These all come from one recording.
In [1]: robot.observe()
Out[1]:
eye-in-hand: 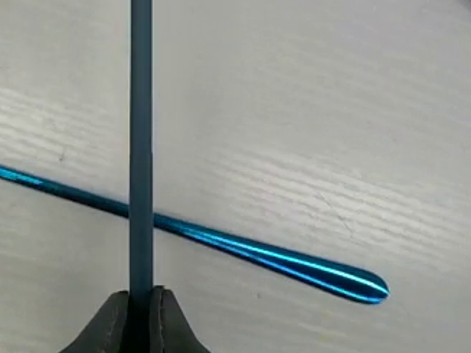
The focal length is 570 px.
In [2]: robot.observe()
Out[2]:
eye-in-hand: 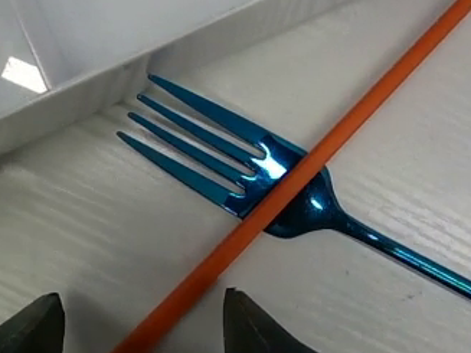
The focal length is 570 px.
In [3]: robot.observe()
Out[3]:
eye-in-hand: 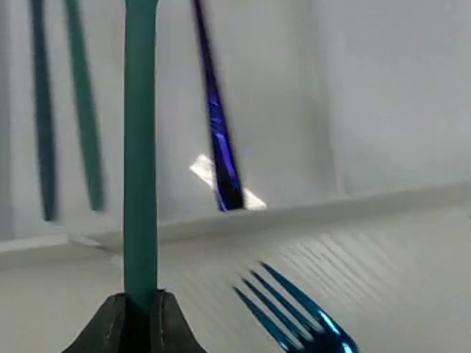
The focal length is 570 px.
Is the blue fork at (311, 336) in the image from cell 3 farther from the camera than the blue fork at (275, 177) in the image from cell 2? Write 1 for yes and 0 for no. 1
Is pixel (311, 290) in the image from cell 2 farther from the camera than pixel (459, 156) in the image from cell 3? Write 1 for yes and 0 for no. 0
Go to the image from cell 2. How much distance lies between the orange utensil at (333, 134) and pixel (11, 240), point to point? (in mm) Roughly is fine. 90
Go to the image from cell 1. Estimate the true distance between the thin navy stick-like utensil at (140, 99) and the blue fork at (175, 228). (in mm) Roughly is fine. 43
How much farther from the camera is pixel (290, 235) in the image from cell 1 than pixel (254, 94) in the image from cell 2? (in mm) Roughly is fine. 40
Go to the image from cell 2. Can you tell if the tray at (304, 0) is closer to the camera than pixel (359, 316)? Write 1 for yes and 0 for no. 1
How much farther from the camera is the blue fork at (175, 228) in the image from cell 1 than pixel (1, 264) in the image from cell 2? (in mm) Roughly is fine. 35
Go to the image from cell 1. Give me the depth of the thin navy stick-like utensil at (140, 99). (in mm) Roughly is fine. 184
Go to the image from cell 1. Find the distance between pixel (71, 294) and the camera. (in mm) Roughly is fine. 178
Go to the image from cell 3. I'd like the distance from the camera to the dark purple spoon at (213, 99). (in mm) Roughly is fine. 266
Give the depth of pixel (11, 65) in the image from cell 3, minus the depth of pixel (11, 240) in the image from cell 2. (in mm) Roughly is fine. 142
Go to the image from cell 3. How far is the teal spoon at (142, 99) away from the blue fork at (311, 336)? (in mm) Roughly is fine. 136
